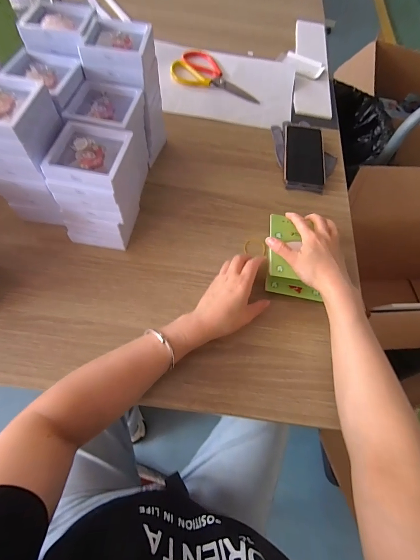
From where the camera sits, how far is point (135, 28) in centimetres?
42.6

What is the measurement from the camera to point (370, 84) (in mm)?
1255

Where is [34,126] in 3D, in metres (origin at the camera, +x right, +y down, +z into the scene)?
(-0.209, -0.182, 0.342)

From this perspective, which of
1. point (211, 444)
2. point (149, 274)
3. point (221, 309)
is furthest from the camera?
point (211, 444)

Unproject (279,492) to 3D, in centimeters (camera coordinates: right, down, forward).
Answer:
(22.1, 67.8, 91.5)

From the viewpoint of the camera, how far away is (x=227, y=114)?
0.632 meters

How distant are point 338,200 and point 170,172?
1.032 ft

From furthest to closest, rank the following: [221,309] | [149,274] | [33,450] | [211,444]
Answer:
1. [211,444]
2. [149,274]
3. [221,309]
4. [33,450]

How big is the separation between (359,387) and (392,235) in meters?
1.034

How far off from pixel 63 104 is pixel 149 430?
37.89 inches

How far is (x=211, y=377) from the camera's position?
0.383m

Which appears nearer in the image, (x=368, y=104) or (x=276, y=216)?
(x=276, y=216)

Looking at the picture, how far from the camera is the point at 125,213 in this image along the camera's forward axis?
407 mm

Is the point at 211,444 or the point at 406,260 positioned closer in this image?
the point at 211,444

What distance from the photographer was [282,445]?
562mm

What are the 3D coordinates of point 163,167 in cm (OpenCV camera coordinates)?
(-8.7, -21.0, 53.7)

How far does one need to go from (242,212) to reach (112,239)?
0.225m

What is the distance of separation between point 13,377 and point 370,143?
1.298 meters

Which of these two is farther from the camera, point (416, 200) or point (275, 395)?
point (416, 200)

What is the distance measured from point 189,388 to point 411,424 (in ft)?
0.803

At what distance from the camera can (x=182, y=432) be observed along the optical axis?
3.349 ft

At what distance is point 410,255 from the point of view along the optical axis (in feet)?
3.696

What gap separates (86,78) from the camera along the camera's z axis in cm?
41.5
